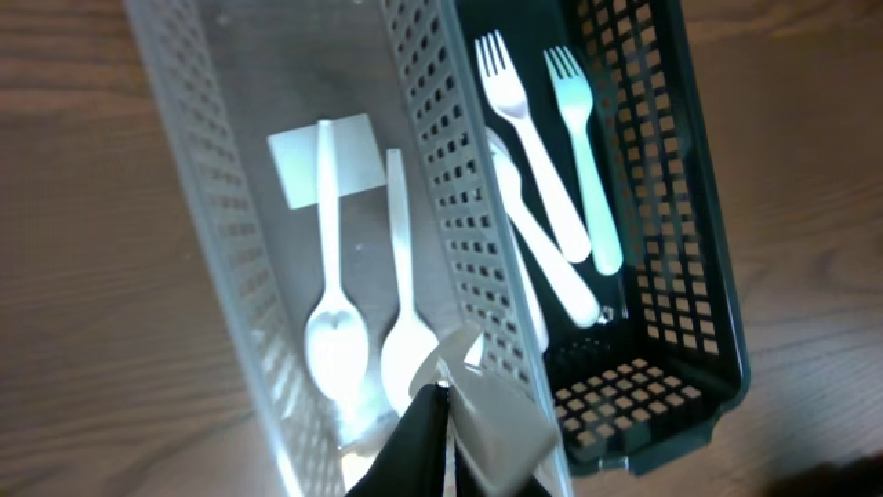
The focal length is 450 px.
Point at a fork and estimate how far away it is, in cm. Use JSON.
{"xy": [501, 83], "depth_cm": 28.4}
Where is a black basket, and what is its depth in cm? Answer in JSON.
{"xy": [649, 372], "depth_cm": 29.5}
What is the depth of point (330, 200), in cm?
27.0
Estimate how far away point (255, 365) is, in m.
0.186
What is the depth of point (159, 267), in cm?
25.1
